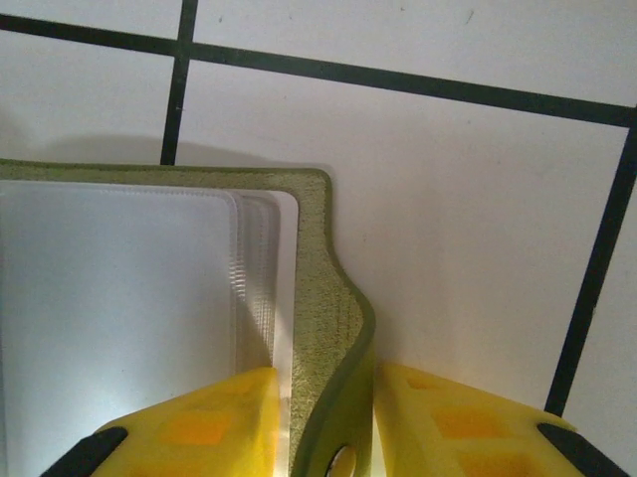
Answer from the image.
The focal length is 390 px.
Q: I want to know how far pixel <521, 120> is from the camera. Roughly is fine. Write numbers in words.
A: Eight centimetres
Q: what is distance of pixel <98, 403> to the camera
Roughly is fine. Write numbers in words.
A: Ten centimetres
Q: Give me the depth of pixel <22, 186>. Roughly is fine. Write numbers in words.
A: Ten centimetres
